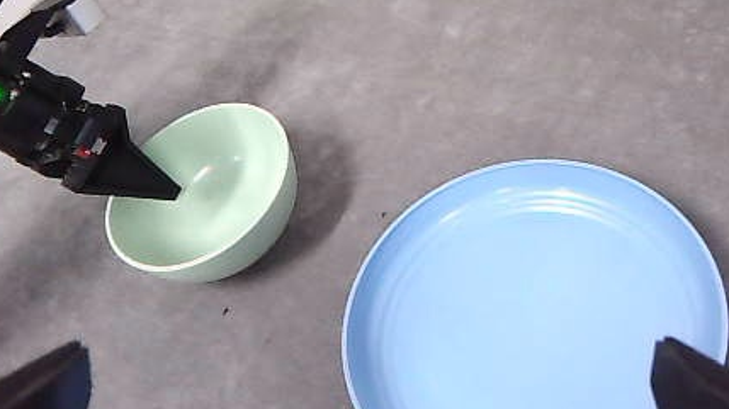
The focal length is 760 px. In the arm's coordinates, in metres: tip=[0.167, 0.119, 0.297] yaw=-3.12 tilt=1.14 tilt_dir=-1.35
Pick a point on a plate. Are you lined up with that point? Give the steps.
Plate: at (536, 326)
Going straight down, the gripper lands: below the image
Gap right in the image: about -0.015 m
Gap up in the image: about 0.158 m
Image right, in the arm's axes = (cos(yaw), sin(yaw)) = (cos(-3.12), sin(-3.12)) = (-1.000, -0.022)
Image up, in the arm's axes = (-sin(yaw), cos(yaw)) = (0.022, -1.000)
Move = gap right * image right + gap up * image up = -0.015 * (-1.000, -0.022) + 0.158 * (0.022, -1.000) = (0.018, -0.158) m
New position = tip + move = (0.167, 0.119) + (0.018, -0.158) = (0.185, -0.039) m
Distance to move = sqrt(0.018^2 + (-0.158)^2) = 0.159 m
Lined up (within 0.02 m)? 0.159 >= 0.02, so no
